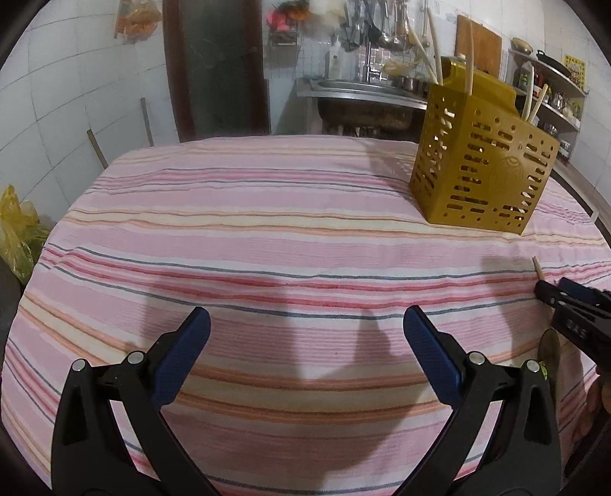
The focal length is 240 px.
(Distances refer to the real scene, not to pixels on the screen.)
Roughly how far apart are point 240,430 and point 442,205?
0.24 meters

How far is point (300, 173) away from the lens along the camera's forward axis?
0.847ft

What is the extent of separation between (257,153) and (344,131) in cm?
82.6

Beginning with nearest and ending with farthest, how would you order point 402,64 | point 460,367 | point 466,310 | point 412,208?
point 460,367 → point 466,310 → point 412,208 → point 402,64

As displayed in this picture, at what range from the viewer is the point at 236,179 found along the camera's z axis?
0.25m

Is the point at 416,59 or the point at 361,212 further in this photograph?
the point at 416,59

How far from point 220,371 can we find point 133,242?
148mm

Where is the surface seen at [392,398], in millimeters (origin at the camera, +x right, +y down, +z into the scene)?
(48, 85, 102)

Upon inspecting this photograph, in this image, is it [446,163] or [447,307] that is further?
[446,163]

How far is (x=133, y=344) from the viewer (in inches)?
4.45

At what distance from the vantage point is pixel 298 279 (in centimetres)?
15.9

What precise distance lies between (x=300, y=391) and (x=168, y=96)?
68.49 inches

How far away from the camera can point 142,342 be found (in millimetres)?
116

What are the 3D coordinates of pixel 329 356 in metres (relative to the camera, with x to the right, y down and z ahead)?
(0.014, 0.064, 0.122)

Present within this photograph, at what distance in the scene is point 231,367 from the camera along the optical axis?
115 millimetres

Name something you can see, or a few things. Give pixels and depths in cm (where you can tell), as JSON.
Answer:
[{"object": "dark door", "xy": [218, 64], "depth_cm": 106.0}, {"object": "pink striped tablecloth", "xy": [267, 228], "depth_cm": 19.3}, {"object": "yellow perforated utensil holder", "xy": [481, 167], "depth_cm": 16.1}, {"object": "steel sink", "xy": [363, 92], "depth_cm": 76.1}, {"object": "yellow bag", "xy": [15, 232]}]

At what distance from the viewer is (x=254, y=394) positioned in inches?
4.12

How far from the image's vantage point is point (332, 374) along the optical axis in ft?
0.37
